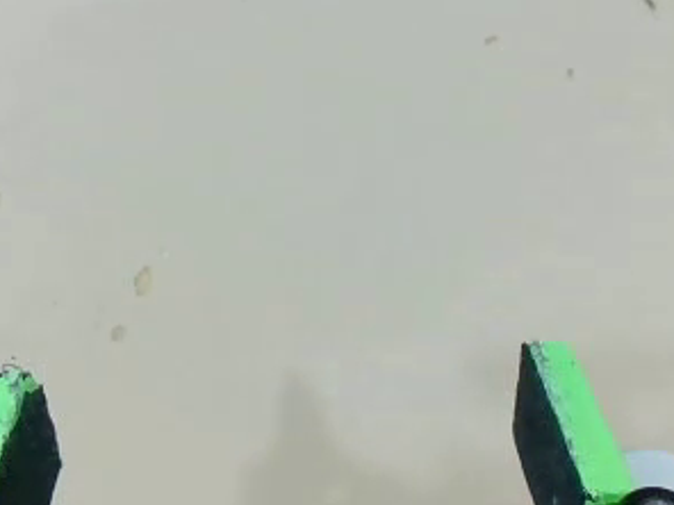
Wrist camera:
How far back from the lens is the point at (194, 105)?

About 0.331 m.

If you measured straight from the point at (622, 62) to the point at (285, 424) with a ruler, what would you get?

About 0.192 m.

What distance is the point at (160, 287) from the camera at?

About 0.320 m.

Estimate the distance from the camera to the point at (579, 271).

About 0.298 m.

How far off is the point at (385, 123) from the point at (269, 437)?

About 0.128 m.

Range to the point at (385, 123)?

About 0.318 m.

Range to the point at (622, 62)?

About 0.308 m.

